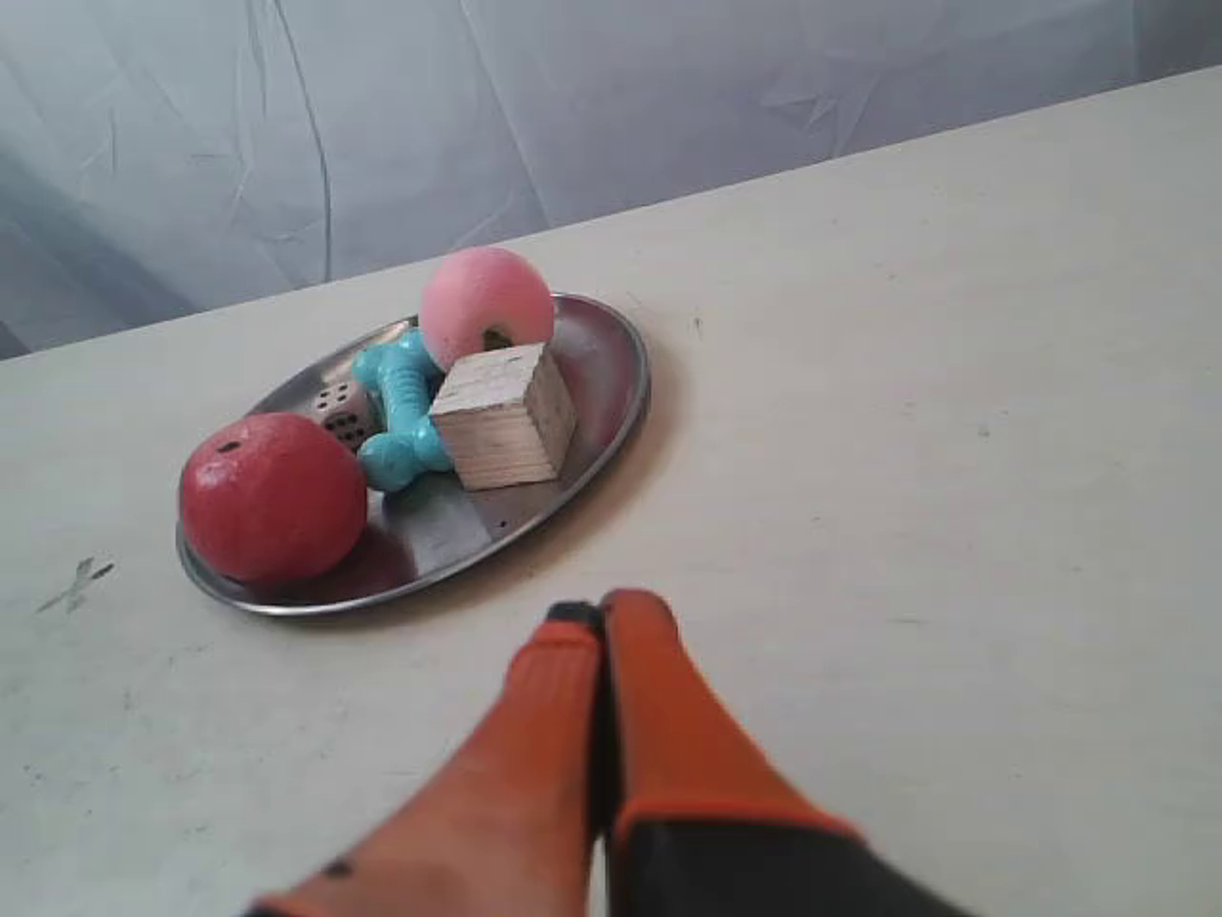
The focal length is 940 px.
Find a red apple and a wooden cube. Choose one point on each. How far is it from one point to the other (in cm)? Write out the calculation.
Red apple: at (275, 495), depth ≈ 42.1 cm
Wooden cube: at (505, 417), depth ≈ 43.4 cm
Offset across the image ≈ 10.6 cm
Depth offset = 43.4 − 42.1 = 1.3 cm
Total distance = √(offset across the image² + depth offset²) = √(10.6² + 1.3²) = 10.7 cm
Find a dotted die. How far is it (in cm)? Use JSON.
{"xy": [346, 409], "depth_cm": 54.5}
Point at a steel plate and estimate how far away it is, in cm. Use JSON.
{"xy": [606, 381], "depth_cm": 51.0}
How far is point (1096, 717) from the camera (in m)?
0.281
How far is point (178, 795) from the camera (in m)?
0.372
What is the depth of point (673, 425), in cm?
46.4
